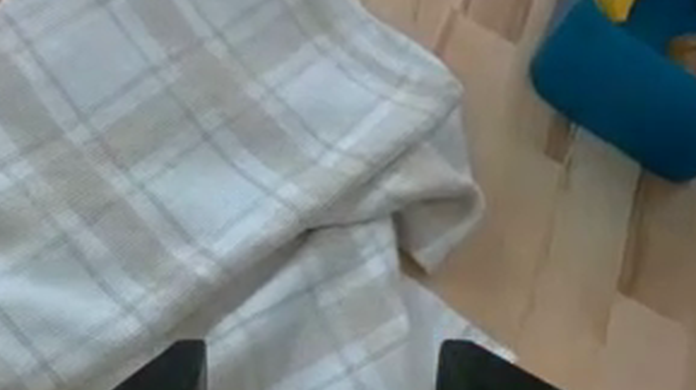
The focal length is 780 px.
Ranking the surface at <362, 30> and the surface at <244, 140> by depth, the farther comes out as the surface at <362, 30>.
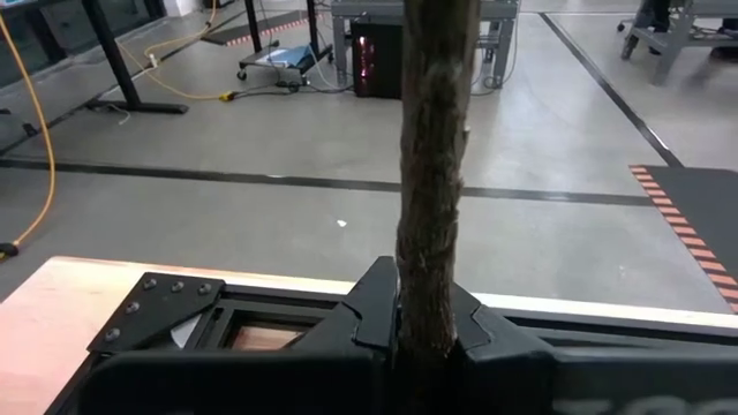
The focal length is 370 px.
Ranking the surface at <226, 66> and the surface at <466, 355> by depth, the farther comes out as the surface at <226, 66>.
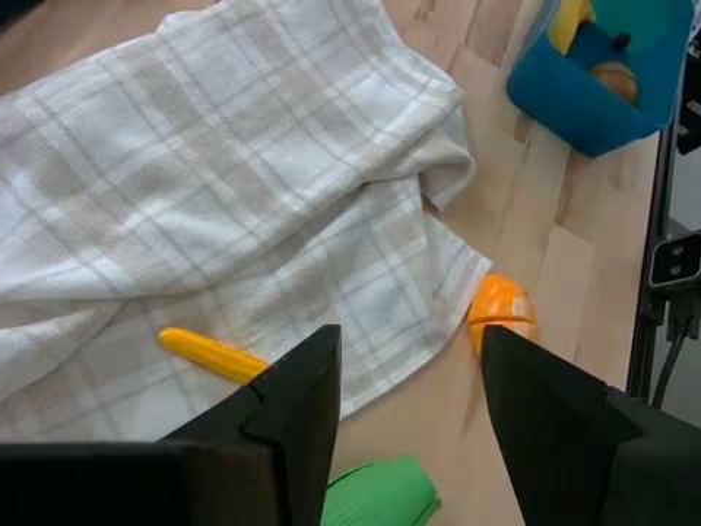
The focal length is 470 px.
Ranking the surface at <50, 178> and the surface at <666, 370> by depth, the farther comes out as the surface at <666, 370>.
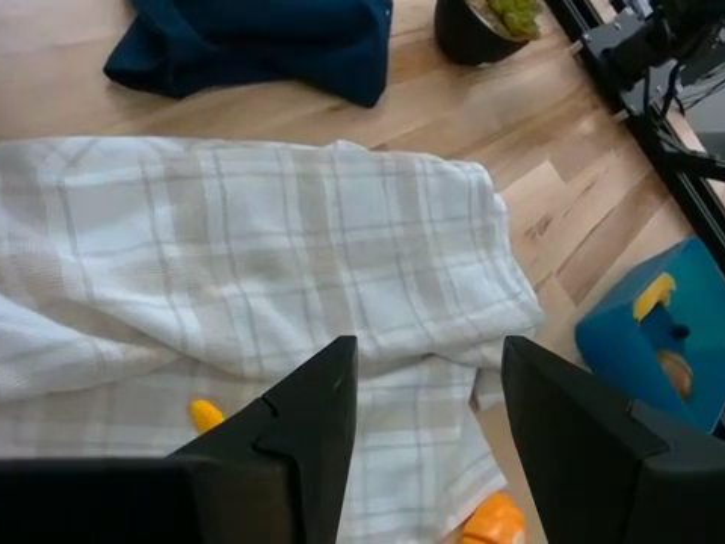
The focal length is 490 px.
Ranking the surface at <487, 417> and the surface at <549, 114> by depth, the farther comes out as the surface at <549, 114>.
